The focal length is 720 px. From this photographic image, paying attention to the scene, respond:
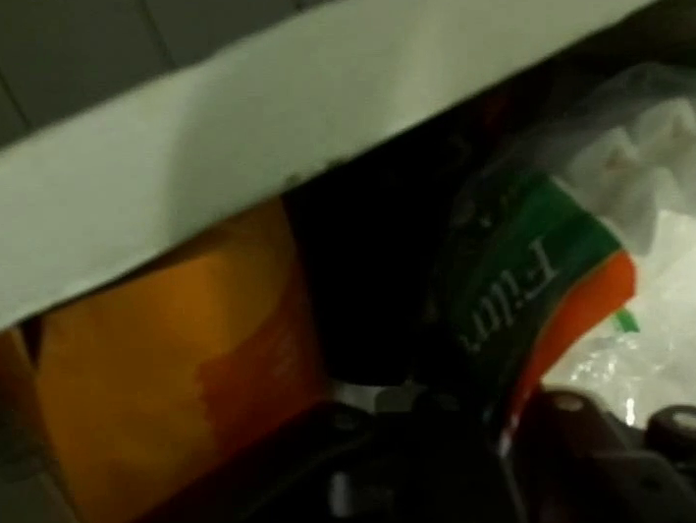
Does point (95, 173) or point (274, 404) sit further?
point (274, 404)

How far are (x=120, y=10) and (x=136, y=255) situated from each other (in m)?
0.32

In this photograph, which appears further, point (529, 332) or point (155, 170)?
point (529, 332)

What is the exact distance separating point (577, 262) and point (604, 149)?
0.03 metres

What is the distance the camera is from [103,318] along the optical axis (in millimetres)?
116

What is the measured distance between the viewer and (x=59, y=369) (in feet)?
0.37

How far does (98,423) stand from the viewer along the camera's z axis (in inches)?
4.64

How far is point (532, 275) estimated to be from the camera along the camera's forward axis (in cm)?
13.3

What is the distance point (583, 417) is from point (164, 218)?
3.01 inches

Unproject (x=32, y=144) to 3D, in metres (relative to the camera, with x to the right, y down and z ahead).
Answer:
(-0.044, -0.016, 0.100)

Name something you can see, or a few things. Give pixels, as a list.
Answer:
- printed wrapper (680, 282)

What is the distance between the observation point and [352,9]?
11.4 centimetres

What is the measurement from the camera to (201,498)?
9.8 cm

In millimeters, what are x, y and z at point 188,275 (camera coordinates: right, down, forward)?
(-27, 2, 122)

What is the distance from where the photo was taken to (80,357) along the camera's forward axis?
0.376 ft

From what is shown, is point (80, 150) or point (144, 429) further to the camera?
point (144, 429)

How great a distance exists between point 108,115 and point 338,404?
5.8 centimetres

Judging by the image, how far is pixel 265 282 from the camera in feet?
0.46
